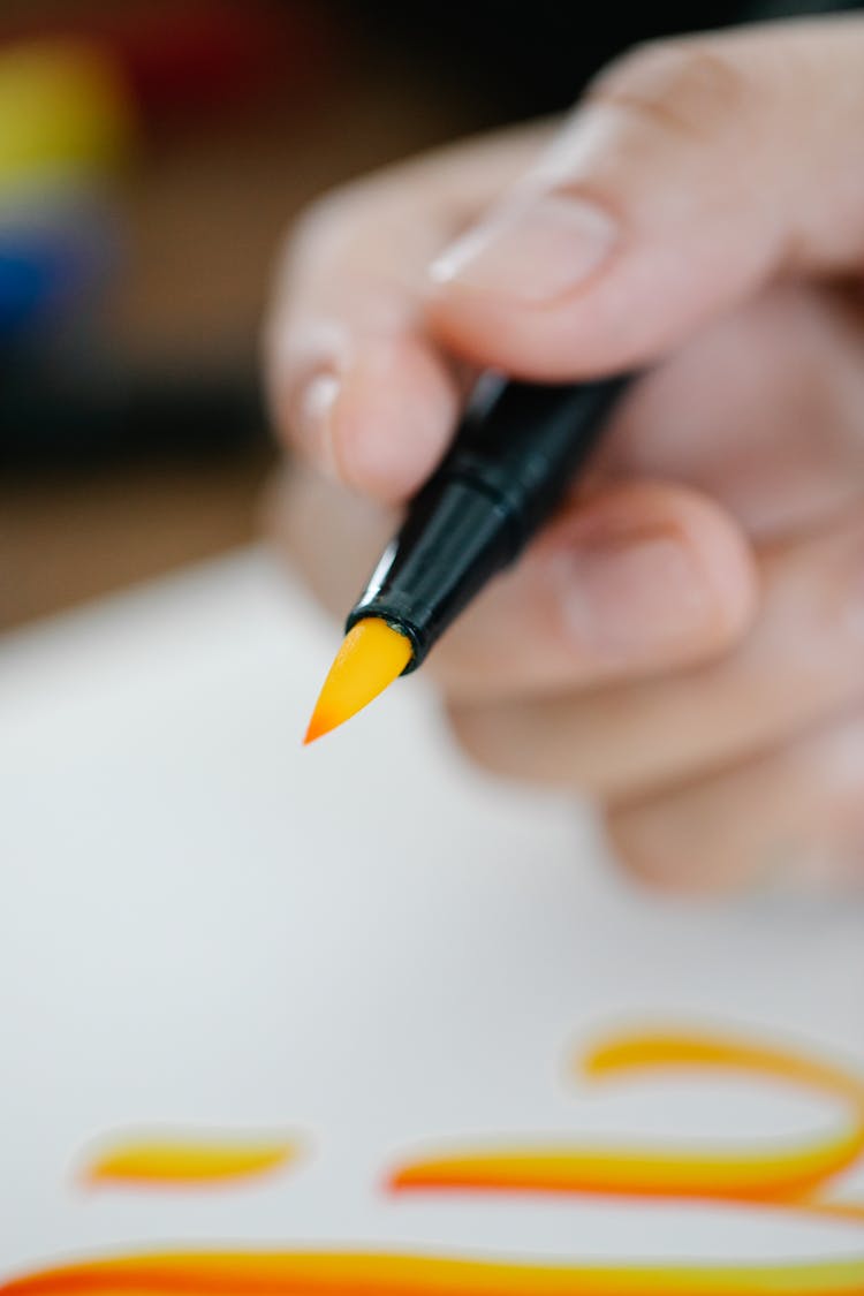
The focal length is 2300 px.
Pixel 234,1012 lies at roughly 8 inches from the camera.
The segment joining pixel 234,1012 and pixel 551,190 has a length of 3 inches.
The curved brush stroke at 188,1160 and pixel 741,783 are 3 inches apart.
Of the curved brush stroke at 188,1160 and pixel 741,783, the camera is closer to the curved brush stroke at 188,1160.
